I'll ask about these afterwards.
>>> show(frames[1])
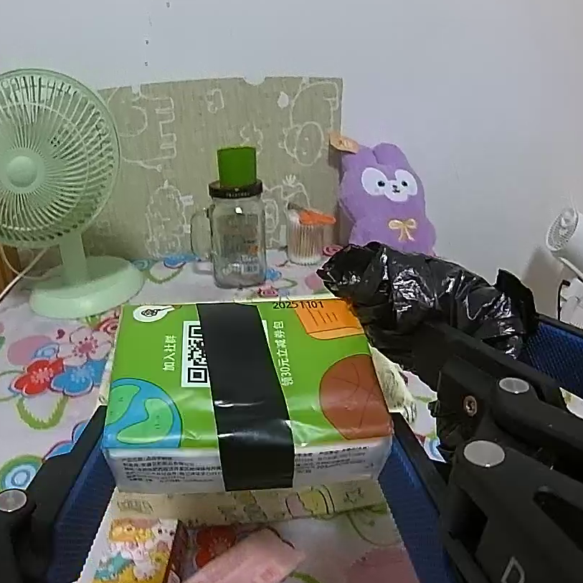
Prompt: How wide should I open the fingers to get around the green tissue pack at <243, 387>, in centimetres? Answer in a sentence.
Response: Measured across, the green tissue pack at <243, 387> comes to 6.8cm.

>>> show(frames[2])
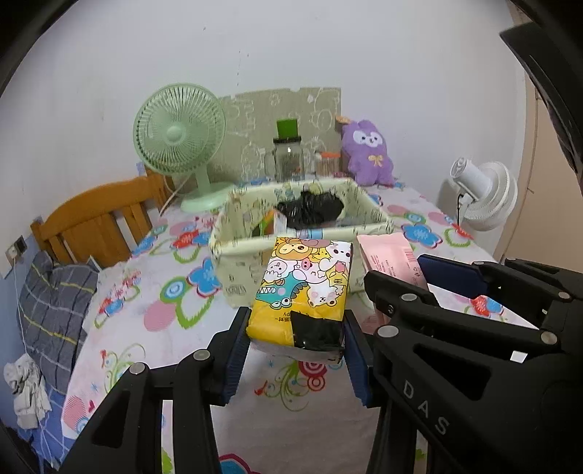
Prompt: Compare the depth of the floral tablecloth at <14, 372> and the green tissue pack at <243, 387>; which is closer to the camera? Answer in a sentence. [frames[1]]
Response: Comparing how far the floral tablecloth at <14, 372> and the green tissue pack at <243, 387> are from the camera, the nearer is the green tissue pack.

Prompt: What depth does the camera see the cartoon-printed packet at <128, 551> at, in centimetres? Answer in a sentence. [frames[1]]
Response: The cartoon-printed packet at <128, 551> is at a depth of 23.5cm.

